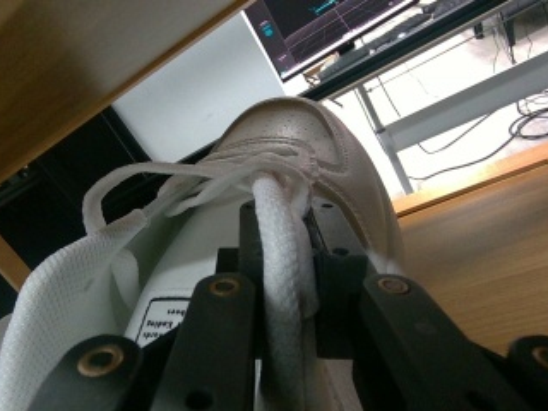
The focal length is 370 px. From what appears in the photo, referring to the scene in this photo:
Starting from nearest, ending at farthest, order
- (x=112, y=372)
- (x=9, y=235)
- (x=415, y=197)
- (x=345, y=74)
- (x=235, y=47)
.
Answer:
(x=112, y=372) < (x=415, y=197) < (x=345, y=74) < (x=9, y=235) < (x=235, y=47)

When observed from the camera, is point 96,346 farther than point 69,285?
No

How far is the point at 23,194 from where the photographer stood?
129.8cm

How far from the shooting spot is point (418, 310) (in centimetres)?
6.9

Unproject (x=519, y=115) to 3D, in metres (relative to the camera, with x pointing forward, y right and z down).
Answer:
(1.970, 1.261, -0.463)

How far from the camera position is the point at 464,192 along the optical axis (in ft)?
0.84

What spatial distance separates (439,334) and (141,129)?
6.191 ft

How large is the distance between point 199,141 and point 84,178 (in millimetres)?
547

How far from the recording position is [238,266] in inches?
3.39

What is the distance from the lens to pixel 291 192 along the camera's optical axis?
0.13 m

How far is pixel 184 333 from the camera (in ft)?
0.21

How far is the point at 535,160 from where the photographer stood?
24.4cm

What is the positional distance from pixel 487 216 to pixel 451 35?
2.952ft

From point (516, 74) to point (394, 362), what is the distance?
5.984 ft

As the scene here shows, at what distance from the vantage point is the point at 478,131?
80.57 inches

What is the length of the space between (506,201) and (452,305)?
0.08 metres

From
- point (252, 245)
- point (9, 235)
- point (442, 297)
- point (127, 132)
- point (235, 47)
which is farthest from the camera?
point (127, 132)

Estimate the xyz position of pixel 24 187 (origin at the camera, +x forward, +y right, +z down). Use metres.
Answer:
(1.289, -0.899, -0.065)

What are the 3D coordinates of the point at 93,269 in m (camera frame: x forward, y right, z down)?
(0.105, -0.053, 0.019)

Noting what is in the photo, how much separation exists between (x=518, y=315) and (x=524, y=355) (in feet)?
0.42

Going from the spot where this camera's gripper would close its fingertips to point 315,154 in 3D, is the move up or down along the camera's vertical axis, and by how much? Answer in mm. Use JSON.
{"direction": "up", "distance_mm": 30}

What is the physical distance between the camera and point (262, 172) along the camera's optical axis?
0.14m

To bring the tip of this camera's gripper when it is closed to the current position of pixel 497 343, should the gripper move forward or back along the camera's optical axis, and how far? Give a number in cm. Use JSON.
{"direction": "forward", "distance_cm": 5.0}

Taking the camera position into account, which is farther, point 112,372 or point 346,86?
point 346,86

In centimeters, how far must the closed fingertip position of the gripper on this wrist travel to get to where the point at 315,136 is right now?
8.4

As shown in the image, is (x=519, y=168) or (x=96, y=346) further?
(x=519, y=168)

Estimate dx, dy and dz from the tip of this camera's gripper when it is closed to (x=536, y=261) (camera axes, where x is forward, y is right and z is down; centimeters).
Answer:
(7.4, 12.5, 2.1)
